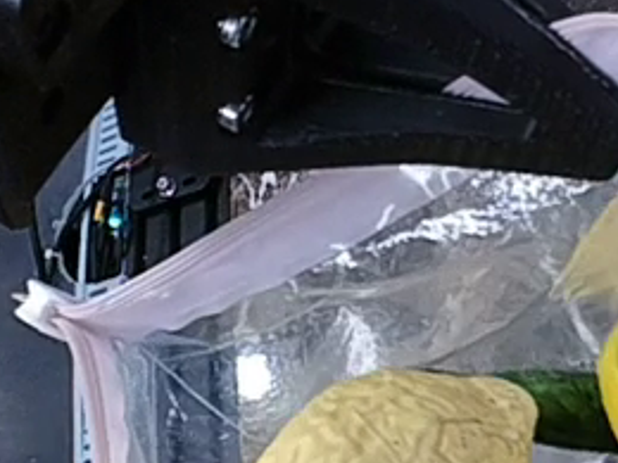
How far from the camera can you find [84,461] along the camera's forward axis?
506 mm

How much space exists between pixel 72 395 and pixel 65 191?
17.0cm

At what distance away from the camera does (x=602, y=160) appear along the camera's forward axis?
122mm

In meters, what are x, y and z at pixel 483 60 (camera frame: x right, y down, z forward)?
(0.024, -0.024, 0.111)

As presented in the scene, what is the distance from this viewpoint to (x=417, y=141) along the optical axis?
5.21 inches

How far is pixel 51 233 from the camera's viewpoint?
0.610m

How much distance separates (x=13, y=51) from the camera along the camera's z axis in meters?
0.094

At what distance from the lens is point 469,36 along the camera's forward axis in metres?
0.108

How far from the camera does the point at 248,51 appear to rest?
12.1 centimetres

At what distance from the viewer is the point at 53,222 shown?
615mm

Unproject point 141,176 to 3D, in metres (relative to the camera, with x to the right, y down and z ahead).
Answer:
(-0.122, -0.040, 0.586)

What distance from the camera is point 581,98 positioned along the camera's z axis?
113 mm

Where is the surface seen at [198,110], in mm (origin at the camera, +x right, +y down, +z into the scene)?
(-18, -20, 132)
